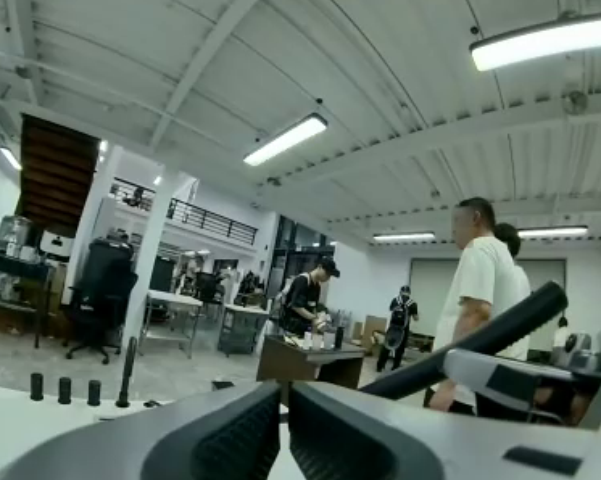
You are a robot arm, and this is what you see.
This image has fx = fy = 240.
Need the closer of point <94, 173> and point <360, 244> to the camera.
Point <94, 173>.

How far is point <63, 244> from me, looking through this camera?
2.76 m.

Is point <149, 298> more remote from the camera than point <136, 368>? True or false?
True.

